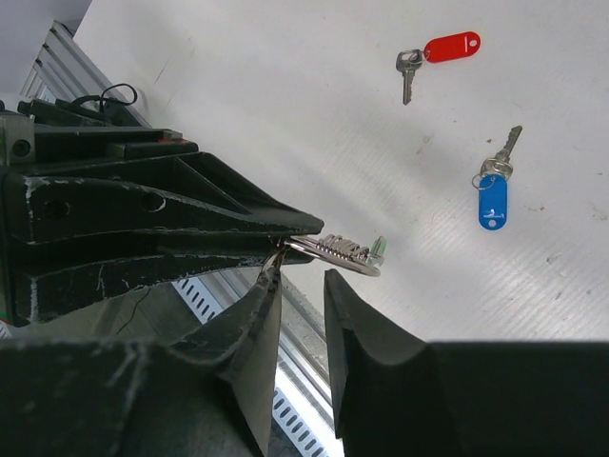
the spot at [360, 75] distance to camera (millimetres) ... 379
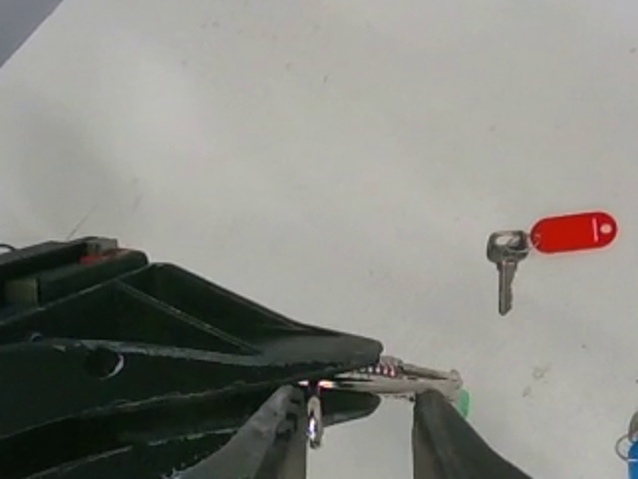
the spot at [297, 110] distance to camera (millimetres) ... 568
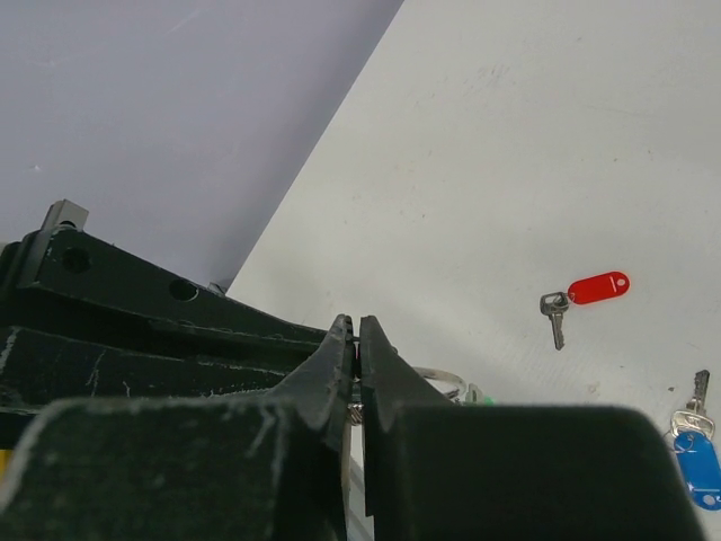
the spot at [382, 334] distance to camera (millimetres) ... 123
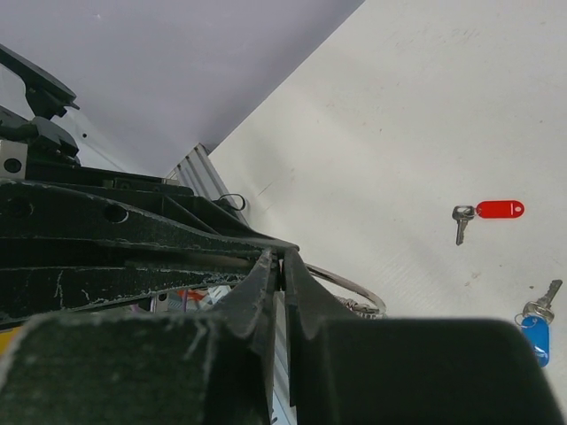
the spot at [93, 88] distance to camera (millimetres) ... 653
